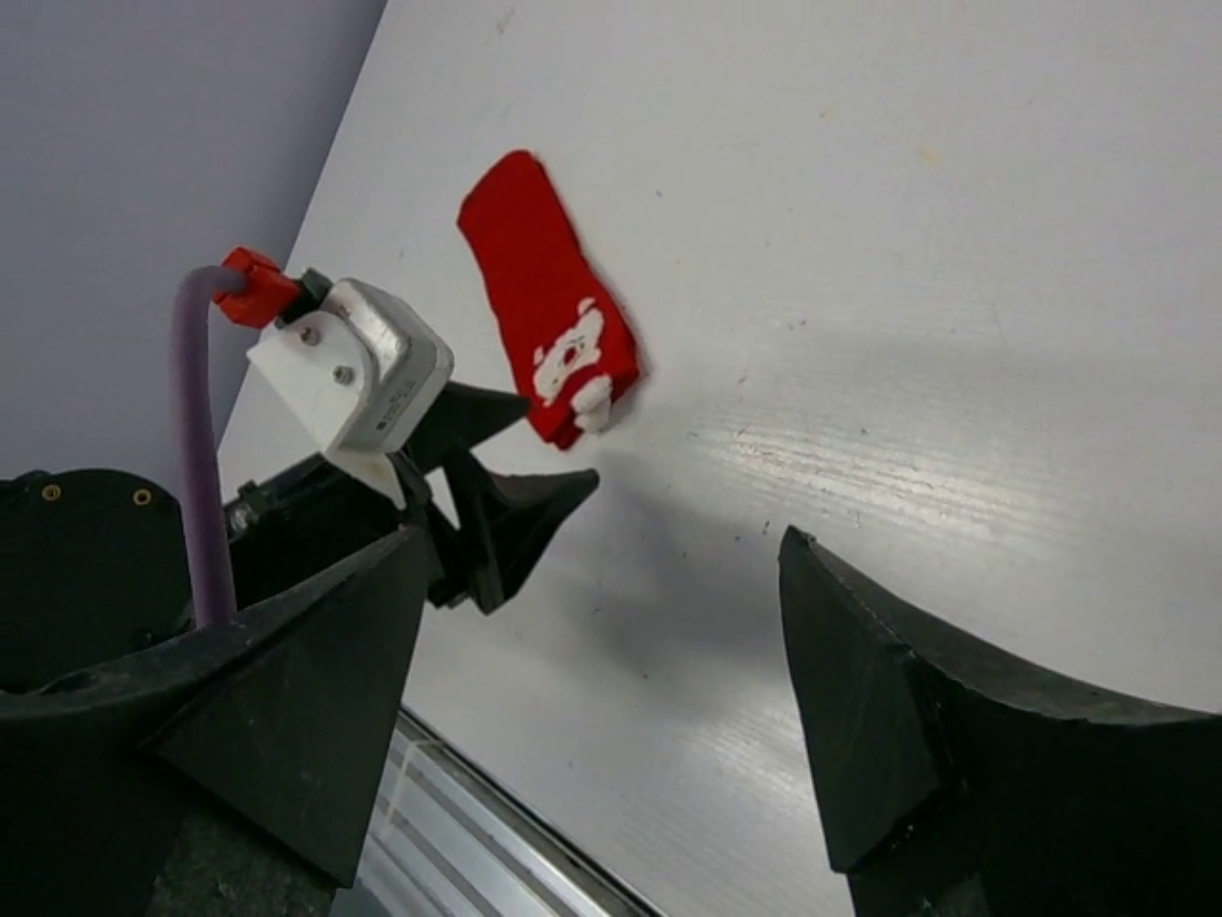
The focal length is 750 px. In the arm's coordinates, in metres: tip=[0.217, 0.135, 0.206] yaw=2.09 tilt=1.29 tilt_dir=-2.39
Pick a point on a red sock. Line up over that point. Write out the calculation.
Red sock: at (569, 344)
Where the gripper would land: (938, 630)
Error right in the picture ≈ -0.192 m
Error up in the picture ≈ 0.182 m
Picture right, in the arm's axes = (cos(yaw), sin(yaw)) = (cos(2.09), sin(2.09)) = (-0.496, 0.868)
Picture up, in the arm's axes = (-sin(yaw), cos(yaw)) = (-0.868, -0.496)
Move = error right · picture right + error up · picture up = -0.192 · (-0.496, 0.868) + 0.182 · (-0.868, -0.496) = (-0.063, -0.257) m
New position = tip + move = (0.217, 0.135) + (-0.063, -0.257) = (0.154, -0.122) m
Length of the move = √((-0.063)² + (-0.257)²) = 0.265 m
Lined up already (within 0.02 m)? 0.265 ≥ 0.02, so no
